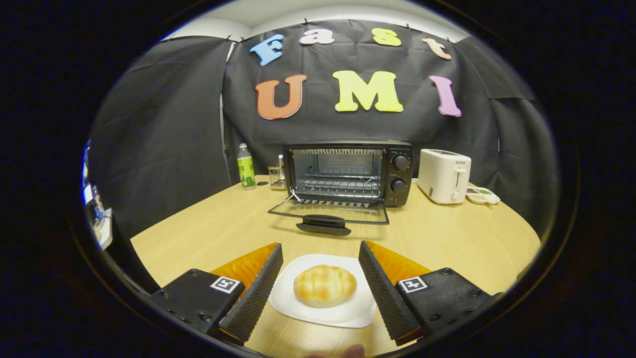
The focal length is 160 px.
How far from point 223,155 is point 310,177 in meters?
0.678

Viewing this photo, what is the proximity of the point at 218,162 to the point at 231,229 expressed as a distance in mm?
717

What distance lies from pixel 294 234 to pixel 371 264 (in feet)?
0.745

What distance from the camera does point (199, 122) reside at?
0.640 metres

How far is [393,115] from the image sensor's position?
26.46 inches

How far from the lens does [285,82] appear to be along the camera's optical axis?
2.393ft

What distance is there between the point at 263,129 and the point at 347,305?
2.987 ft

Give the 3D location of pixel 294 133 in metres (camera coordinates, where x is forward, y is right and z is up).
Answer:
(0.776, -0.139, 0.305)

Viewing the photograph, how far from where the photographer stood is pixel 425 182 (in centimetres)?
47.0

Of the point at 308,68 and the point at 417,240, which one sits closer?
the point at 417,240

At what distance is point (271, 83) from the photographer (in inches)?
29.11

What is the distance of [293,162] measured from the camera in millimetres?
425

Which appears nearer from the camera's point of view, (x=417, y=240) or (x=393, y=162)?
(x=417, y=240)

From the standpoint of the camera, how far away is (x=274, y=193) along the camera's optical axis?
1.842ft

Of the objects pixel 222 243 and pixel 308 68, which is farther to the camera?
pixel 308 68

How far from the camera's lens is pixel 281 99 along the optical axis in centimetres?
75.4

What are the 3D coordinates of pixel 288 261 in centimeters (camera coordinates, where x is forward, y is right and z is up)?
(22.9, -5.3, -13.9)

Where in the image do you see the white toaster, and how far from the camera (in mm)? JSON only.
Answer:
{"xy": [443, 174], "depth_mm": 352}
